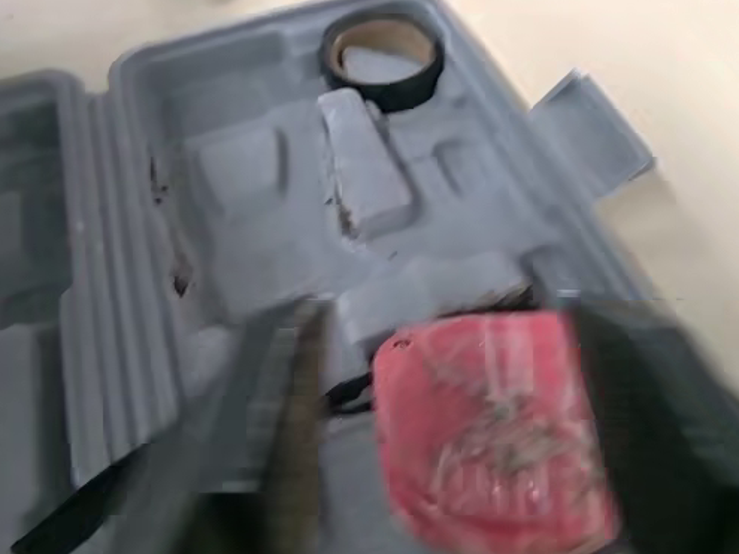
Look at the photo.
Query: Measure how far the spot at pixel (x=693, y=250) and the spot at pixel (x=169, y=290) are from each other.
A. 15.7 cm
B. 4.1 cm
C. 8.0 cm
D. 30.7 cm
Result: A.
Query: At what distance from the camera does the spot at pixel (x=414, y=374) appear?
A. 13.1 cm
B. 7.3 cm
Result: A.
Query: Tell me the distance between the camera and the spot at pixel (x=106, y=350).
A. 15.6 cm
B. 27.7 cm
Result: A.
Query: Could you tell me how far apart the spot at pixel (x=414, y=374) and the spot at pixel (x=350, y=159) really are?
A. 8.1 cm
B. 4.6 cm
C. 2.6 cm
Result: A.
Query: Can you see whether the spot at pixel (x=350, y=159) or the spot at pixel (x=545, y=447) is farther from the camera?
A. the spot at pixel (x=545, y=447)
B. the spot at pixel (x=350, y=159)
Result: B.
